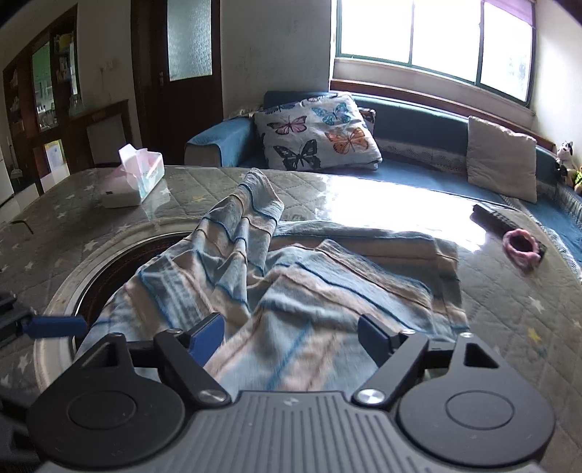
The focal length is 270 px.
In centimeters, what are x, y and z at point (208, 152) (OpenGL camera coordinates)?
(-37.0, 44.9, -112.2)

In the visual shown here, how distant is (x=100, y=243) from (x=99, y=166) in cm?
272.4

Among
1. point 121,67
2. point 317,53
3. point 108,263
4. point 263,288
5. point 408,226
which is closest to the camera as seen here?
point 263,288

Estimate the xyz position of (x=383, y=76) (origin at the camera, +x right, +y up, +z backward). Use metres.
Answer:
(0.780, 1.474, -1.830)

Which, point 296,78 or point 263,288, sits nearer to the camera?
point 263,288

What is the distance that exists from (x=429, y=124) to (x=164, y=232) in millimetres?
1676

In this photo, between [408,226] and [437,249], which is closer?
[437,249]

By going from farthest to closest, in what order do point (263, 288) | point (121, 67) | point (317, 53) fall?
point (121, 67) > point (317, 53) > point (263, 288)

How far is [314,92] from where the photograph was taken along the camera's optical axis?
4.980 feet

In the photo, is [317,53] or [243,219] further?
[317,53]

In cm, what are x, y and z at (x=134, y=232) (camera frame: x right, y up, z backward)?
(-22.0, 2.7, -33.8)

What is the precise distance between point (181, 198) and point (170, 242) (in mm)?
115

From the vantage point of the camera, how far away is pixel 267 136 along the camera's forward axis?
53.25 inches

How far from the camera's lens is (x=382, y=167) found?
4.617ft

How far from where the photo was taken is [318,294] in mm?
229

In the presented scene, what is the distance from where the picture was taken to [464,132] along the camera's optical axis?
1353 millimetres

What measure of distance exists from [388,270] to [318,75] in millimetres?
1720

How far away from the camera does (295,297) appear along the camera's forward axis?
0.737 feet

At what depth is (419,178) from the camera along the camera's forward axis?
1.334 metres

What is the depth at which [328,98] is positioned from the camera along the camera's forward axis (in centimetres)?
138.0

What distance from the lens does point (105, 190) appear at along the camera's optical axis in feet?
1.217

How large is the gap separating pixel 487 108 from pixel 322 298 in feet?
8.738

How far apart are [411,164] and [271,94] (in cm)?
99.8
